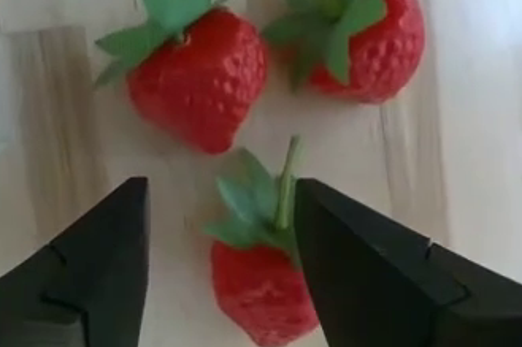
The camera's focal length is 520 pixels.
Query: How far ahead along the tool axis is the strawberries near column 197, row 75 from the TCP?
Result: roughly 0.9 centimeters
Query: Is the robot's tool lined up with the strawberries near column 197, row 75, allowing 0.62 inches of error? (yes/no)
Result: no
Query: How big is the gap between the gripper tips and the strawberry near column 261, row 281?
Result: roughly 2.4 centimeters
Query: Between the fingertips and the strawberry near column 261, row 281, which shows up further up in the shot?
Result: the fingertips
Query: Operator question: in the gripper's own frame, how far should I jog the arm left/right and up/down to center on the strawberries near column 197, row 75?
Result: 0.8 centimeters left / 2.5 centimeters up
